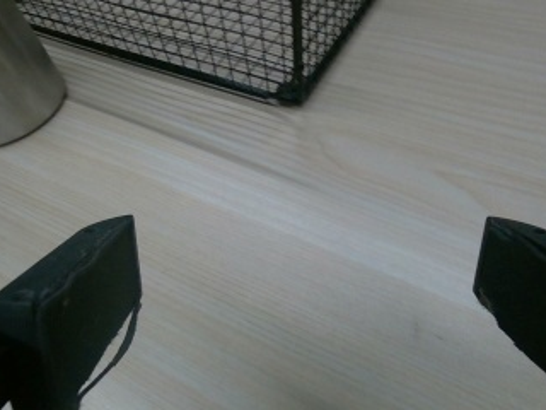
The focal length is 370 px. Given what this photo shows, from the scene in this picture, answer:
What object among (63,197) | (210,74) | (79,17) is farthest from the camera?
(79,17)

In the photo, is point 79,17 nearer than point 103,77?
No

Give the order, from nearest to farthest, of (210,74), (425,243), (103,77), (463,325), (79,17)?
(463,325)
(425,243)
(210,74)
(103,77)
(79,17)

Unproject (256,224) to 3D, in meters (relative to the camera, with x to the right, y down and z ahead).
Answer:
(-0.008, 0.010, 0.192)

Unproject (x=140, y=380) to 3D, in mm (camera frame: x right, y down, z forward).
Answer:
(-55, 73, 154)

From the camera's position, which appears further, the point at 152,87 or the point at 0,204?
the point at 152,87

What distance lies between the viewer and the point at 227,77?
0.26 metres

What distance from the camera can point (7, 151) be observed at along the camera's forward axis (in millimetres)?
237

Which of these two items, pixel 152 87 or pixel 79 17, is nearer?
pixel 152 87

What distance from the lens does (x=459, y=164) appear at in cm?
20.4

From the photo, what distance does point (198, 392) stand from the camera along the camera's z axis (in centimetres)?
14.9

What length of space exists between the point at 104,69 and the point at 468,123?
0.26 meters

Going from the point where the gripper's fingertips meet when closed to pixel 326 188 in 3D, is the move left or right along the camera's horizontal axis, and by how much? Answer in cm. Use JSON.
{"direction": "right", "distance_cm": 2.0}

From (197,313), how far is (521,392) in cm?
13.4

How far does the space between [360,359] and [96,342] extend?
0.11 metres

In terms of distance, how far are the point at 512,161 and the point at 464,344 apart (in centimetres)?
11.0

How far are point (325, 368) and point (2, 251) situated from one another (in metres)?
0.17

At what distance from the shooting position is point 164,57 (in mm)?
280

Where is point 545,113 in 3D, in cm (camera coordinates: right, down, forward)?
(16.4, -5.5, 22.1)

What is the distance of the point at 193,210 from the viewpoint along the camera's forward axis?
0.657 feet

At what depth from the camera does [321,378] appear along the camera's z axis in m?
0.15

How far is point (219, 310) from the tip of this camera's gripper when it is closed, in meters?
0.08

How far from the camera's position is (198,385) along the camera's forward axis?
151 mm

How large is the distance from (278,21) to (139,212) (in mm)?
176

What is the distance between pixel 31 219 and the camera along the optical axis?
0.672 ft

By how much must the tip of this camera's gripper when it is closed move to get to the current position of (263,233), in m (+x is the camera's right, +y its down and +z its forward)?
(-0.014, 0.008, 0.077)

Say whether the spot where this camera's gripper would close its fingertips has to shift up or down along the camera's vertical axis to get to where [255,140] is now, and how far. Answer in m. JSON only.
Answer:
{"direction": "up", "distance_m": 0.045}
